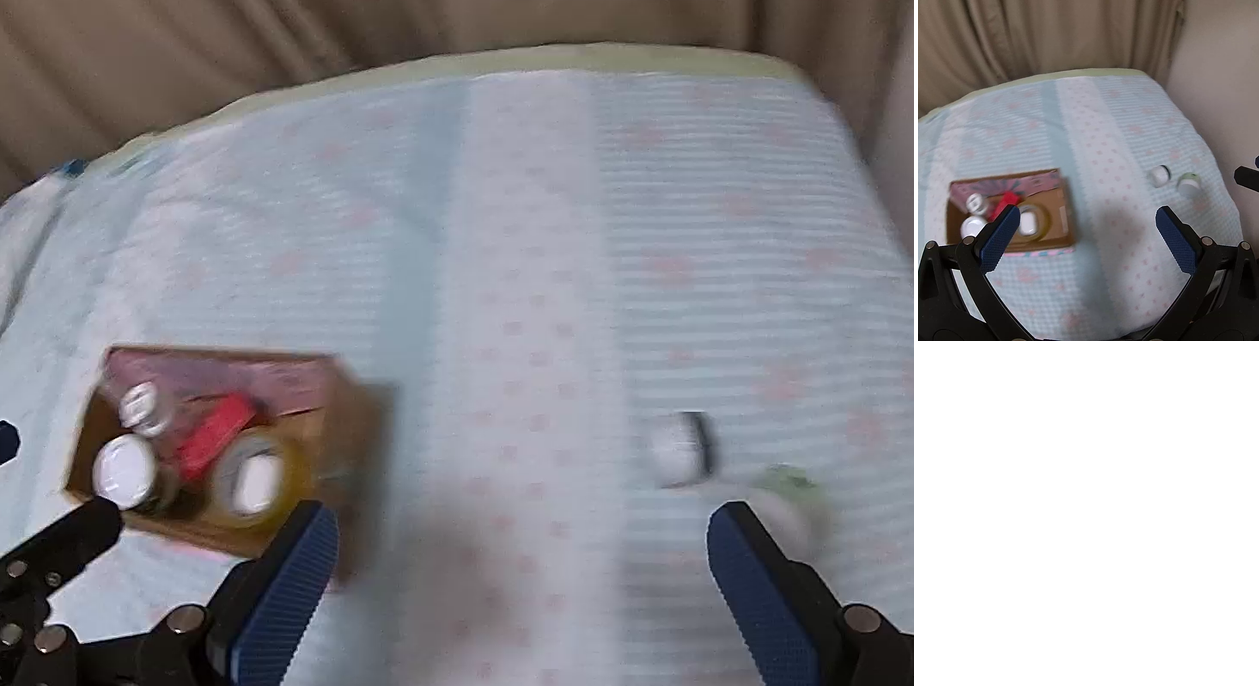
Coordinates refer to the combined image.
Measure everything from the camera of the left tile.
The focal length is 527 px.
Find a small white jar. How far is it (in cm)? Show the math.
Pixel: (677, 447)
Edges: (674, 412), (691, 486)
Size in the image = √((691 - 674)² + (486 - 412)²) = 76 px
True size ≈ 5.7 cm
Depth = focal length · true size / size in the image = 527 · 5.7 / 76 = 39.5 cm
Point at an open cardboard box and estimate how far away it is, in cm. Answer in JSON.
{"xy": [354, 435], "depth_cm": 43.3}
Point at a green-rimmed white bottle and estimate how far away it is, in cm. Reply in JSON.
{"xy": [792, 499], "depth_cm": 31.4}
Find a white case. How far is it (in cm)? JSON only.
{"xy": [256, 483], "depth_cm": 42.9}
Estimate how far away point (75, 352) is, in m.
0.576
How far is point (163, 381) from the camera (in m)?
0.468
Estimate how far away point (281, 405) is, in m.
0.462
